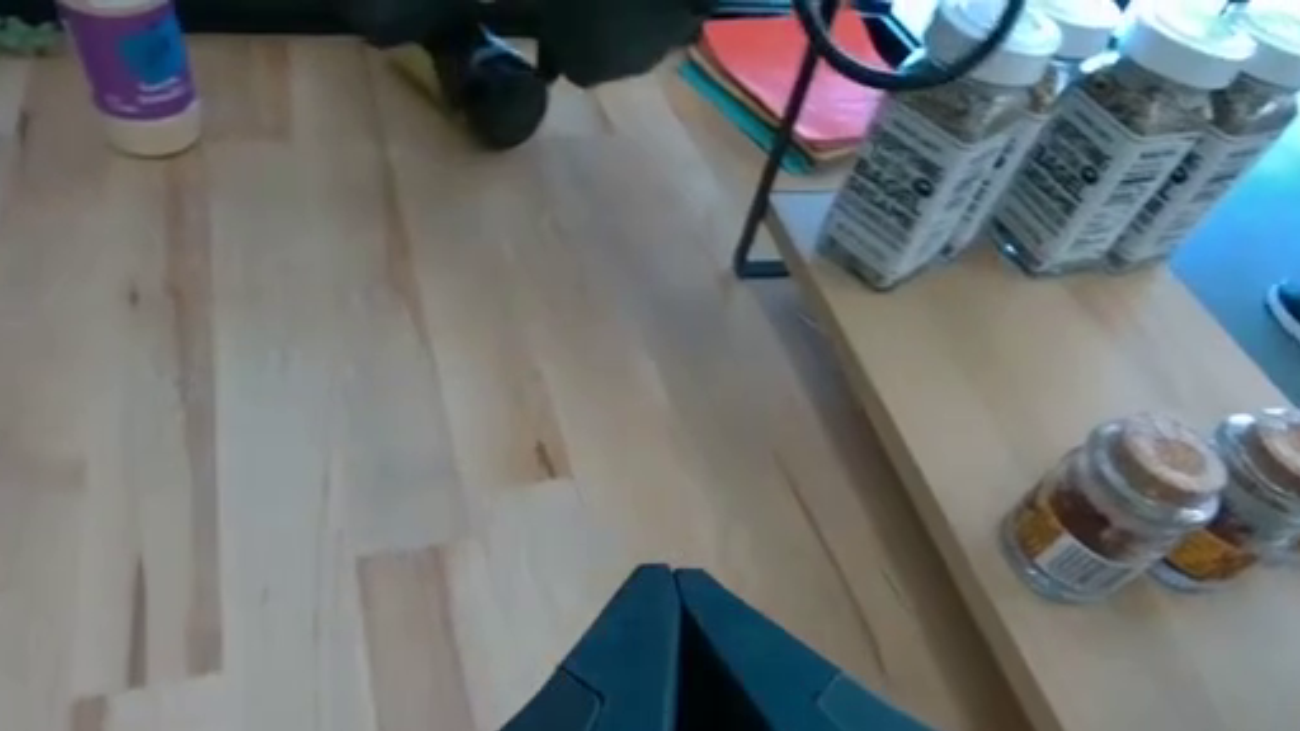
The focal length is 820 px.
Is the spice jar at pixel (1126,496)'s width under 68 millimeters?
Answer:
Yep
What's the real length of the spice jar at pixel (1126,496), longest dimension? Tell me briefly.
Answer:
close to 66 millimeters
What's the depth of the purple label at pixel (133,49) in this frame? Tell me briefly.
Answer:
Estimated at 358 millimeters.
